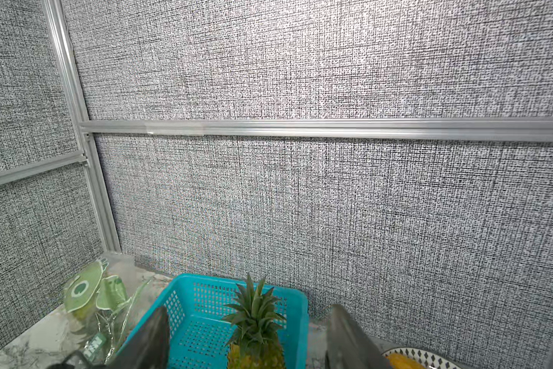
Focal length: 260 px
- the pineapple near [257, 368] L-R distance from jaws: right: 0.4 inches
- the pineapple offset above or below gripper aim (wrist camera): down: 14.6 inches
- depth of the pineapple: 16.8 inches
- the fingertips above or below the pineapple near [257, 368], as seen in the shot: above
